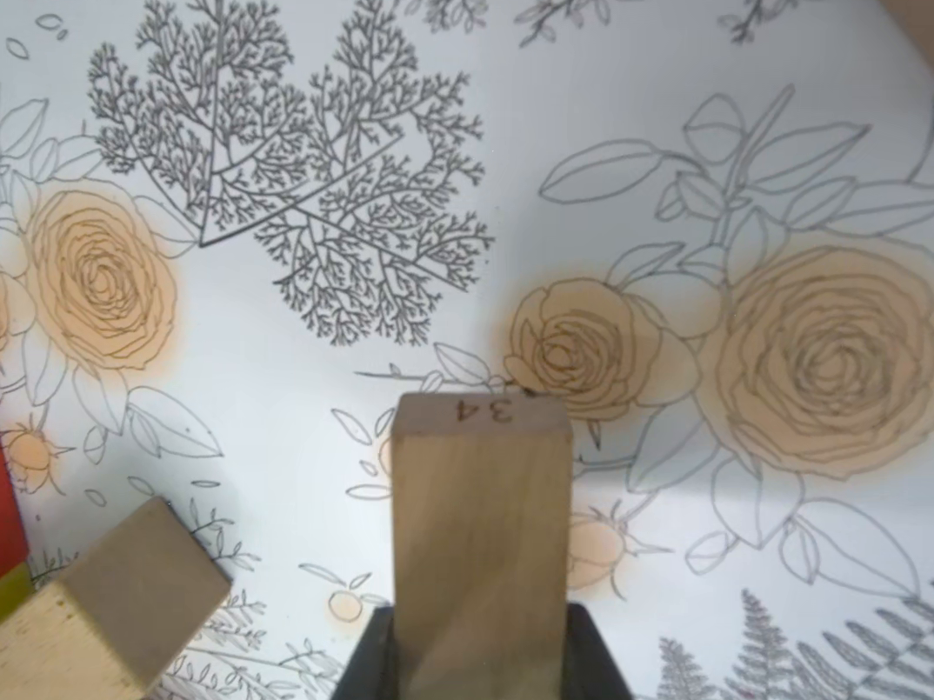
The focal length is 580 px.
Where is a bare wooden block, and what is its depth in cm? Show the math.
Position in the image: (489, 696)
Opposite edges: (396, 607), (564, 607)
Size in pixels = 564 - 396 = 168 px
Actual size: about 2.3 cm
Distance from the camera = focal length * actual size / size in pixels = 580 * 2.3 / 168 = 7.9 cm
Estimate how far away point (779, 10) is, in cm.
8.9
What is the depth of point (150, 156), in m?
0.12
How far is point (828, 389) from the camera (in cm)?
10.1
